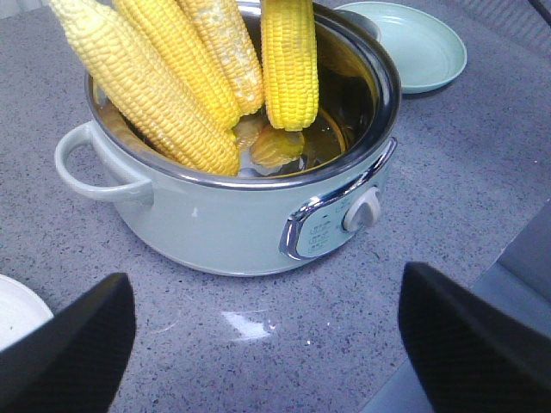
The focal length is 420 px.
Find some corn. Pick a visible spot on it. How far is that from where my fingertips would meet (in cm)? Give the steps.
Where the fingertips would meet: pixel (267, 294), depth ≈ 12.0 cm
Corn: pixel (121, 60), depth ≈ 27.9 cm
Ahead = object depth - fingertip depth = 27.9 - 12.0 = 15.9 cm
Right of the fingertips ≈ -9.5 cm
Down from the fingertips ≈ -11.3 cm
Straight-line distance = √(ahead² + right² + down²) = √(15.9² + (-9.5)² + (-11.3)²) = 21.7 cm
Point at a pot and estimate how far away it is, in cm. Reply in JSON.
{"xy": [226, 225], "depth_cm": 28.7}
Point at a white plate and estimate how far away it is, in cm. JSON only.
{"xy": [427, 52], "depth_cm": 59.5}
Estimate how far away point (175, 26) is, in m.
0.335
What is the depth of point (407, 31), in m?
0.619
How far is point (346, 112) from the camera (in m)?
0.395
